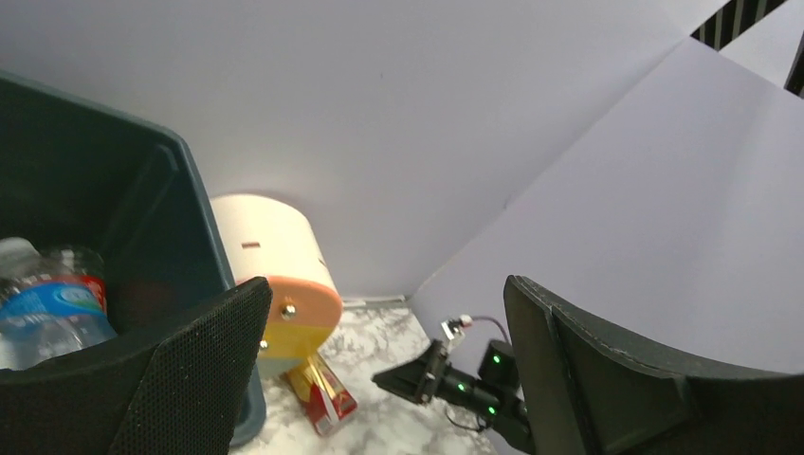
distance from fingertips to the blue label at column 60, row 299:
0.319 m
